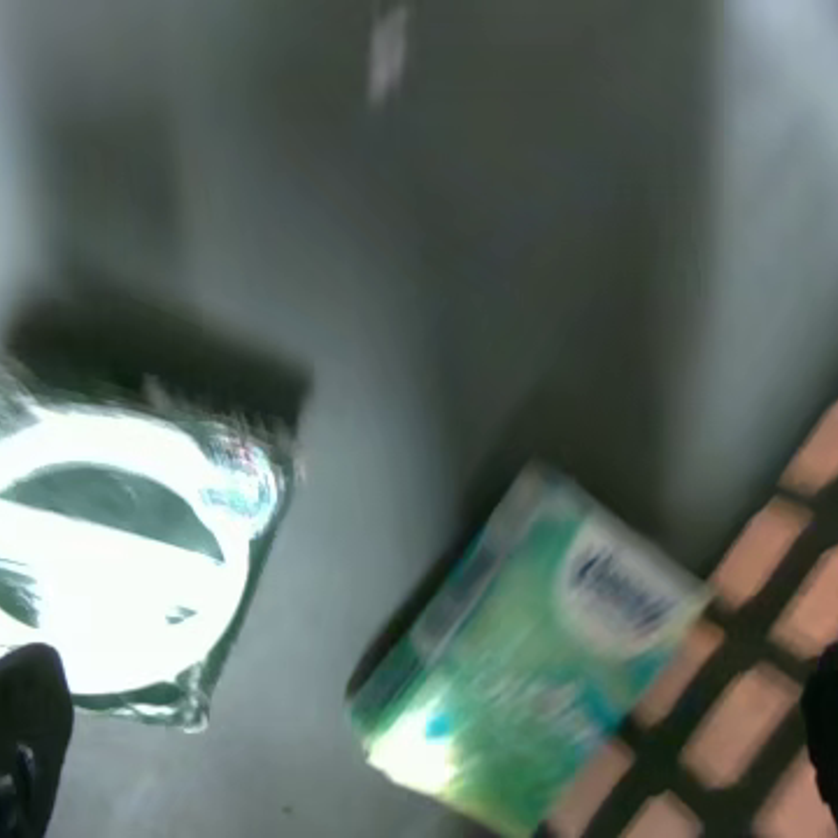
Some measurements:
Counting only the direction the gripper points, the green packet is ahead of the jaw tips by 5.9 cm.
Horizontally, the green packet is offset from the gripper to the right.
